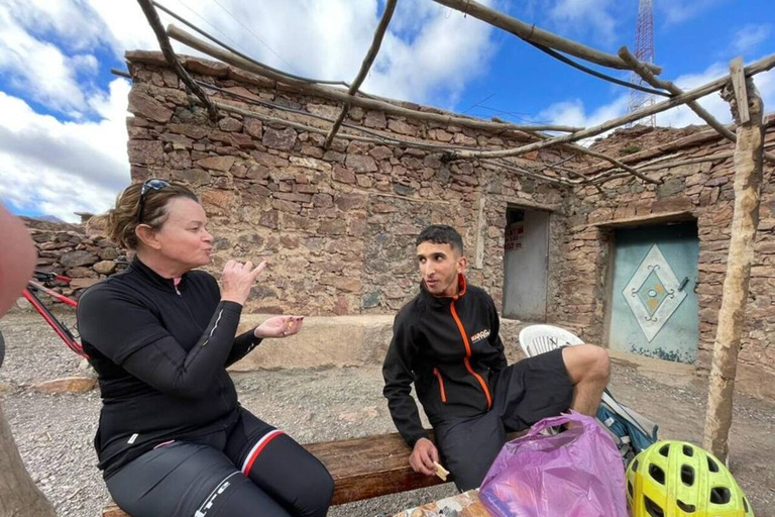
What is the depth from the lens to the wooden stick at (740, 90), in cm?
204.3
